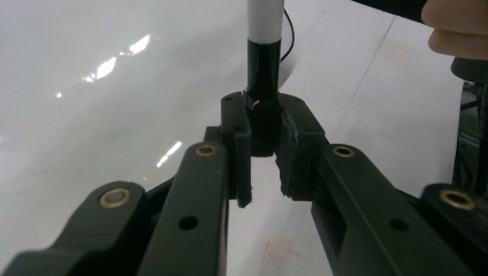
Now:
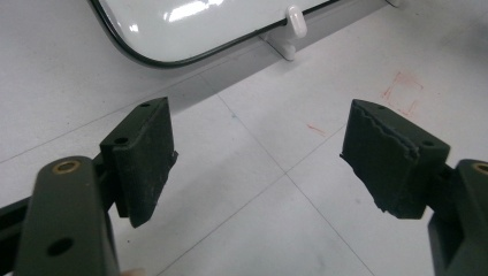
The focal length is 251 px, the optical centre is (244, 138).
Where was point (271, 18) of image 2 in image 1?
out of view
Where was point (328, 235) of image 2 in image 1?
out of view
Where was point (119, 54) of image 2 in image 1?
out of view
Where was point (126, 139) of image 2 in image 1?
on the gripper
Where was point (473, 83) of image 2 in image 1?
hidden
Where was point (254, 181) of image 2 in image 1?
out of view
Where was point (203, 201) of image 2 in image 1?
out of view
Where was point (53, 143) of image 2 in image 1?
out of view
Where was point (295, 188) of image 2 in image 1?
out of view
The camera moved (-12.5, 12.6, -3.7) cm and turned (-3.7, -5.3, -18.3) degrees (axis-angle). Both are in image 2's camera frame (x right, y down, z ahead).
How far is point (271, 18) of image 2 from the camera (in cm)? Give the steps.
Same point in image 1: out of view, so can't triangulate
Depth by eye ≈ 16.9 cm
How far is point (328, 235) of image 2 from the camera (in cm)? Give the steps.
Same point in image 1: out of view, so can't triangulate
Depth by eye ≈ 13.9 cm
